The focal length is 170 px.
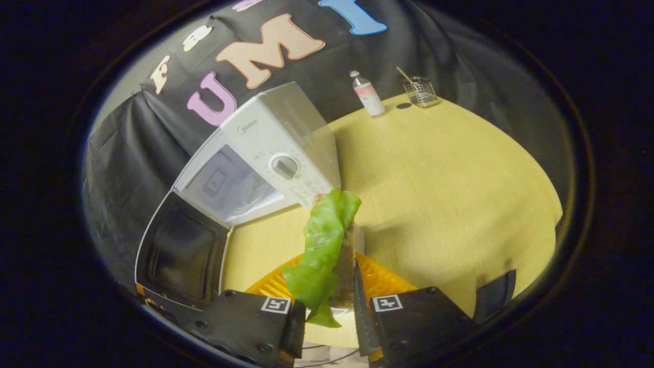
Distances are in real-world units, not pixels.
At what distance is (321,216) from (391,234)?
0.139 meters

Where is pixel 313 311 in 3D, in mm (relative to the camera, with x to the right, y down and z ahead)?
(-9, 84, 72)

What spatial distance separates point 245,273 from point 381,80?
81.0cm

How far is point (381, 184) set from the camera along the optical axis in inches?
11.23

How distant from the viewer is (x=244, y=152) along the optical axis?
0.226m

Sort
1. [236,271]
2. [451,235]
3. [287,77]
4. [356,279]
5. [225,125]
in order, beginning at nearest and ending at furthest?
[356,279] → [451,235] → [225,125] → [236,271] → [287,77]

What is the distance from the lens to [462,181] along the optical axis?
19.4cm

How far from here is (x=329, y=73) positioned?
461 millimetres

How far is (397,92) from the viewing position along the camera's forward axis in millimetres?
514

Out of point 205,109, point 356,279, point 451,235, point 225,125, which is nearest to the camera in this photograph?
point 356,279

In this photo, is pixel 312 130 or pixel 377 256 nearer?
pixel 377 256

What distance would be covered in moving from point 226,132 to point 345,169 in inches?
10.40

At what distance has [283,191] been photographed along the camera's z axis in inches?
11.74

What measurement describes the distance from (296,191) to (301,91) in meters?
0.336

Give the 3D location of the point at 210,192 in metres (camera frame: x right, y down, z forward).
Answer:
(-0.397, 0.018, 0.448)

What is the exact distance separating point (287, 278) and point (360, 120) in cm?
56.1

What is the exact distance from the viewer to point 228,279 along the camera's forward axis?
0.301 m

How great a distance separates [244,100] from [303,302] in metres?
0.756

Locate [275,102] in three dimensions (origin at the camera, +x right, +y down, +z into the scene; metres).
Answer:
(-0.079, -0.143, 0.204)

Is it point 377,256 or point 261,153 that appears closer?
point 377,256

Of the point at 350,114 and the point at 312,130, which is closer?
the point at 312,130

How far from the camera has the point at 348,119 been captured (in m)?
0.580

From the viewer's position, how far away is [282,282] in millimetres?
89
